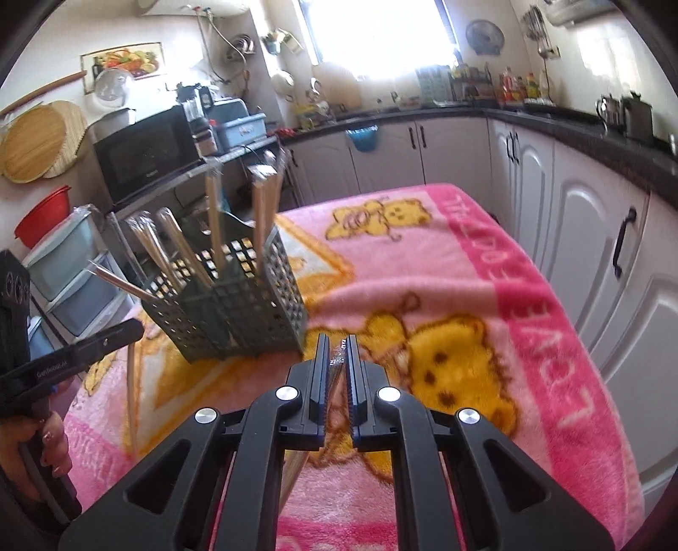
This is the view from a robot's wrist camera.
The microwave seen at (144, 153) — depth, in centimetres? No need to be exact. About 67 cm
Depth estimate for the pink bear-print blanket seen at (466, 263), please. I need it in centimetres. No need to be exact. About 33 cm
For the log: distance between the spot at (431, 367) and the microwave seen at (144, 153), in centimetres? No need to be exact. About 105 cm
Of the spot at (431, 367) and the spot at (224, 143), which sits deeper in the scene? The spot at (224, 143)
Estimate the distance that separates the spot at (234, 109) and the pink bear-print blanket seen at (466, 263). I need it in centimetres. No need to be exact. About 170 cm
